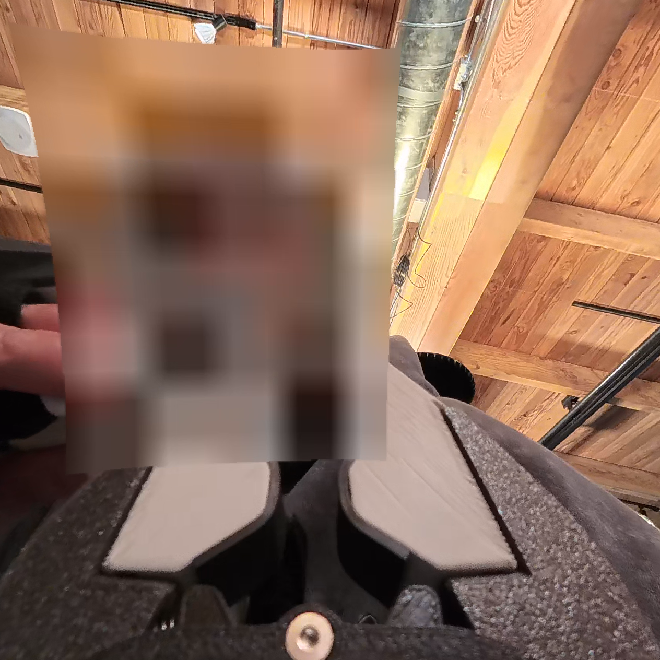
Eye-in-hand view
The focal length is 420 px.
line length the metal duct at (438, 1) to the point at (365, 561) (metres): 1.81
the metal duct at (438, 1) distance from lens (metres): 1.48
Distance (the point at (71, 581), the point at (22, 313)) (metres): 0.08
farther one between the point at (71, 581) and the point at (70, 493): point at (70, 493)
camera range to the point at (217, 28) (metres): 2.24
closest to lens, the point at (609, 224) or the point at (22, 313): point at (22, 313)
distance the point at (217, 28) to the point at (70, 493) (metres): 2.65
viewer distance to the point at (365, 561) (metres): 0.07
